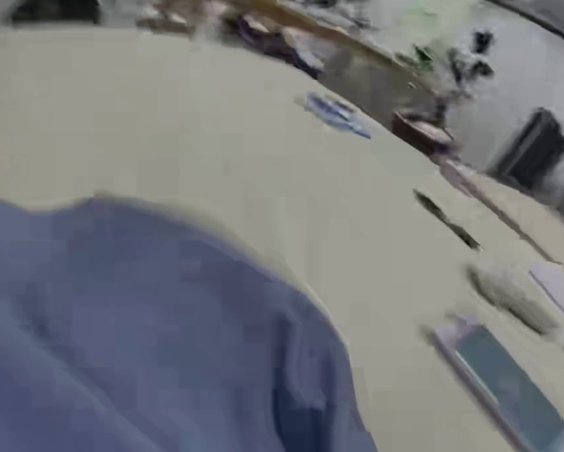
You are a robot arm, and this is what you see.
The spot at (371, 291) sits 28 centimeters from the camera.
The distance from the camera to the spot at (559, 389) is 27 centimeters.
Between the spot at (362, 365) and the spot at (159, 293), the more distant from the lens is the spot at (362, 365).
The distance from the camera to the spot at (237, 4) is 145 centimeters.
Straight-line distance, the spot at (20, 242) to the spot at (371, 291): 23 centimeters.
